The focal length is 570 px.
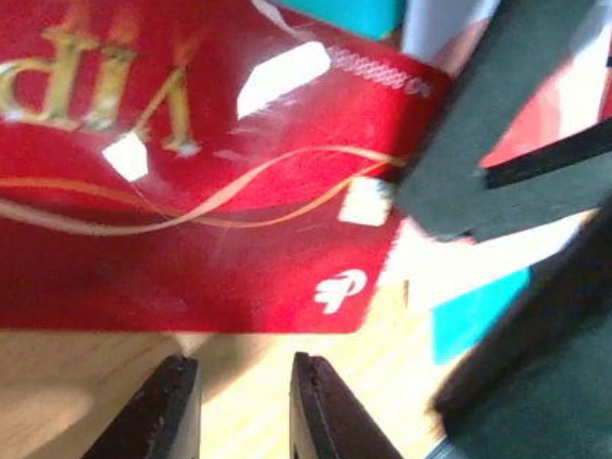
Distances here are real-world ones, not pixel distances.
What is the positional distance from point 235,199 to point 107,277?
2.3 centimetres

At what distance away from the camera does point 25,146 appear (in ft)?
0.22

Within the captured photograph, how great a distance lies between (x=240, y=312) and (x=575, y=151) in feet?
0.21

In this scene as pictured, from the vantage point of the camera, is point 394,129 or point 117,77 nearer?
point 117,77

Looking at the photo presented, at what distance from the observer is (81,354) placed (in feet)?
0.27

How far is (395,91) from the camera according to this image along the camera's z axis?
9.8 centimetres

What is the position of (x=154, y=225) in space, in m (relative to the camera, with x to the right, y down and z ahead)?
(-0.022, -0.001, 0.081)

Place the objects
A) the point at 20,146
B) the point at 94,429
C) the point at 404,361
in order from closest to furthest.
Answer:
the point at 20,146 < the point at 94,429 < the point at 404,361

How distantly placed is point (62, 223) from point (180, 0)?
34mm

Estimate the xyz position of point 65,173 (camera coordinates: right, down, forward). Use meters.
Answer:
(-0.031, -0.007, 0.070)

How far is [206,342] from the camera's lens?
0.10 m

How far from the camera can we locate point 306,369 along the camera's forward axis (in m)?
0.09

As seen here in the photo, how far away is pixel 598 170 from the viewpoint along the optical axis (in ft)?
0.33

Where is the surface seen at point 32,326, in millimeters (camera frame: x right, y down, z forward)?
(-38, 14, 76)

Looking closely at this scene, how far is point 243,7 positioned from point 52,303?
0.05 m

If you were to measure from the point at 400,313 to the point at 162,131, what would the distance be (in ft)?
0.23

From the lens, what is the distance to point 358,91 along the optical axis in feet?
0.31

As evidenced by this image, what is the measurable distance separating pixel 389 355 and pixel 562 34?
7.4 cm

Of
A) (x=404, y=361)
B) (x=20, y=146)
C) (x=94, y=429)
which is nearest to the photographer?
(x=20, y=146)

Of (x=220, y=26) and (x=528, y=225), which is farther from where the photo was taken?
(x=528, y=225)

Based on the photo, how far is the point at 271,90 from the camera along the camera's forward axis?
0.08 meters

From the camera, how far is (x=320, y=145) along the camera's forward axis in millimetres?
93

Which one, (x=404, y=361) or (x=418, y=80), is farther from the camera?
(x=404, y=361)
